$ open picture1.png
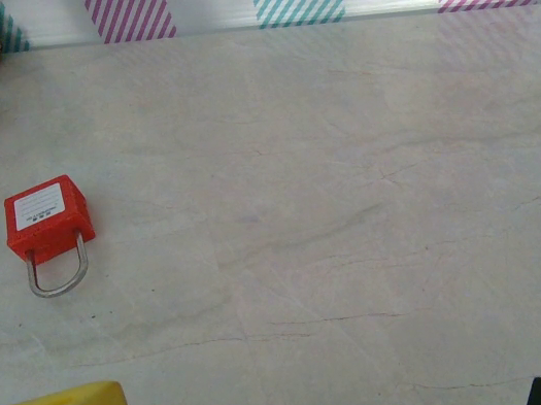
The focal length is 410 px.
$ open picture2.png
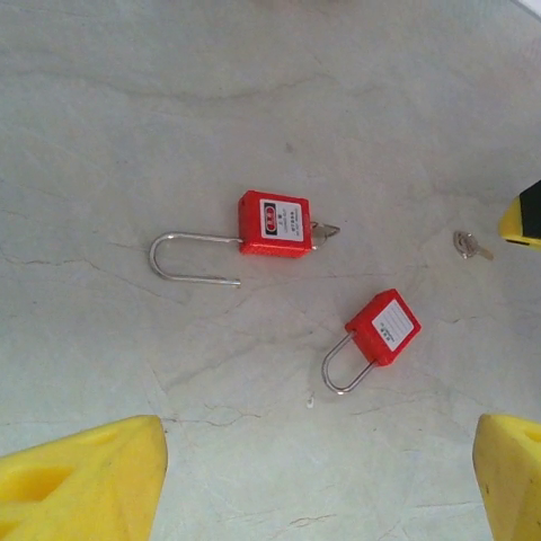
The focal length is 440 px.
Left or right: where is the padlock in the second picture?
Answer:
Right.
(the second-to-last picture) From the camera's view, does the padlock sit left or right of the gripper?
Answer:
Left.
